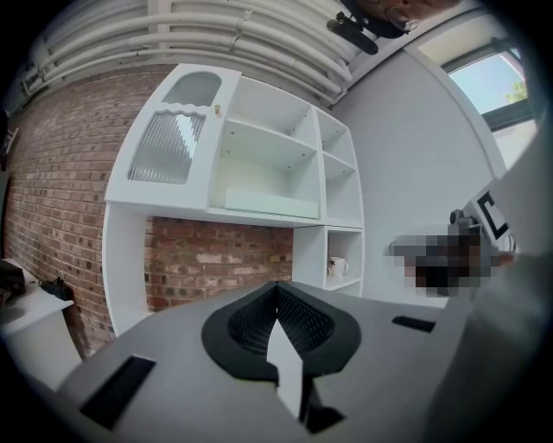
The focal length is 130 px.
### Need depth of the spot at pixel (358, 286) from the camera. [millimetres]
The depth is 557 mm.

### Camera distance of the spot at pixel (158, 248) in millimetres?
Its depth is about 475 mm.

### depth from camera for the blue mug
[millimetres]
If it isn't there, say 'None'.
None

